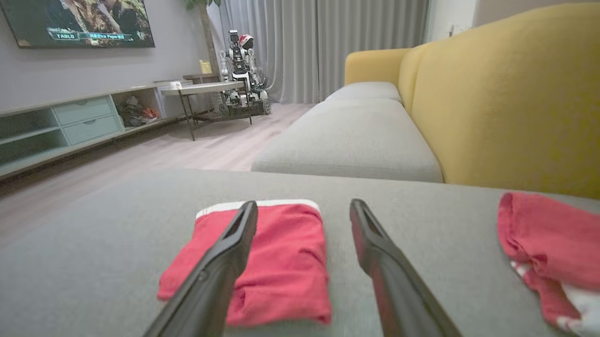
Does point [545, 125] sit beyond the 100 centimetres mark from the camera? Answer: no
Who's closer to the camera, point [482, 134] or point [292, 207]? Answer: point [292, 207]
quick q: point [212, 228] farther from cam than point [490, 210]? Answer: no
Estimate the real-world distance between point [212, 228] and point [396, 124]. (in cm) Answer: 81.0 centimetres
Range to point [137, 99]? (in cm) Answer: 241.8 centimetres
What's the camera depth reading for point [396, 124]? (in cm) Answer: 86.9 centimetres
